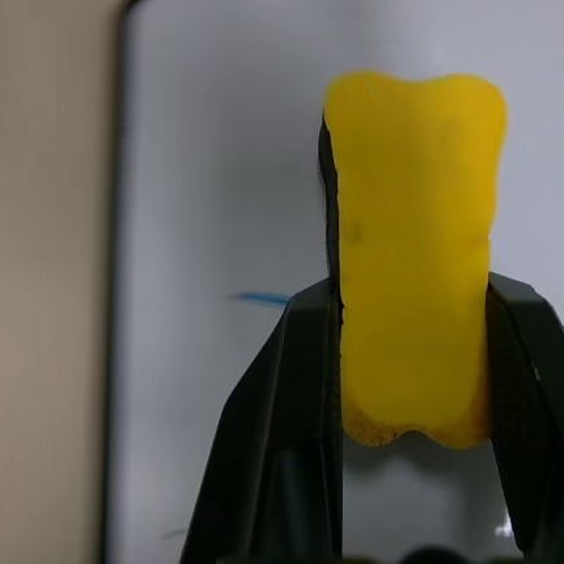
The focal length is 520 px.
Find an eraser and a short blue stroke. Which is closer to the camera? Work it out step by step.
Eraser: pixel (415, 288), depth ≈ 8.6 cm
Short blue stroke: pixel (262, 296), depth ≈ 10.8 cm
Depths: 8.6 < 10.8
Closer: eraser
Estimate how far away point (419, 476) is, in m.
0.10
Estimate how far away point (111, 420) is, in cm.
10.5
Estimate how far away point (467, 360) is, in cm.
8.4
